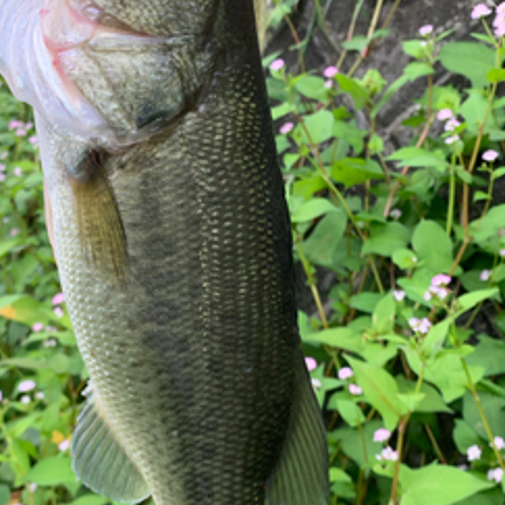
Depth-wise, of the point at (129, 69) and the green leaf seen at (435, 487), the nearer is the point at (129, 69).
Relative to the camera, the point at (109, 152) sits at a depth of 17 inches.
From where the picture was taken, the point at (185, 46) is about 17 inches away.
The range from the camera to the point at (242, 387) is 18 inches.
